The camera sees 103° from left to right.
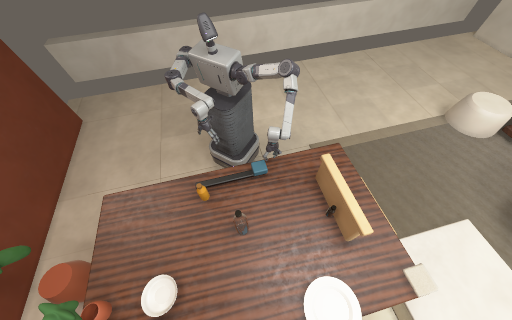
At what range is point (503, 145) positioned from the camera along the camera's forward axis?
2437mm

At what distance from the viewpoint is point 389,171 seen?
2.275 metres

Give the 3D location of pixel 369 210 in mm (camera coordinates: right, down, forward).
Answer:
(726, 323, 1304)

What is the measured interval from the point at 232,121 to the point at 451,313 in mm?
2270

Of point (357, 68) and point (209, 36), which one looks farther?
point (357, 68)

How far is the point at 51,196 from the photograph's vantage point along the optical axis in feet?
6.998

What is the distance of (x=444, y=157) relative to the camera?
236.1 cm

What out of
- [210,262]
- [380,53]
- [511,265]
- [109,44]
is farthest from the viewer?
[380,53]

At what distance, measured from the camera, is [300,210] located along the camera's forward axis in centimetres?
131.4

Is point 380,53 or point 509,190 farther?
point 380,53

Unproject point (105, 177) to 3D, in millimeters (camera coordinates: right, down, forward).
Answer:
(-1733, 202, 2348)

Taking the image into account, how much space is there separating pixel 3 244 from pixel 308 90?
143.29 inches

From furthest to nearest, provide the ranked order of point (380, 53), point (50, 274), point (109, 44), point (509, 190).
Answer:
point (380, 53)
point (109, 44)
point (509, 190)
point (50, 274)

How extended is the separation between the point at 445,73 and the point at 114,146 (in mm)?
5062

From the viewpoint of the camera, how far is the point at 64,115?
2.557 m

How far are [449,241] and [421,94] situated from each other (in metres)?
2.192

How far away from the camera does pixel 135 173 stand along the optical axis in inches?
93.24

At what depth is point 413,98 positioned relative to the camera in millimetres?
2974

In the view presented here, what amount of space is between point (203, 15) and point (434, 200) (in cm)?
261.9

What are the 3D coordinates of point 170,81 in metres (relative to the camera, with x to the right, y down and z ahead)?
(-0.542, -0.497, 1.292)

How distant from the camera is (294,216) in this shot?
1.293 m

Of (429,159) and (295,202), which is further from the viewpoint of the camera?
(429,159)

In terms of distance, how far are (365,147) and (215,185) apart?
1954mm
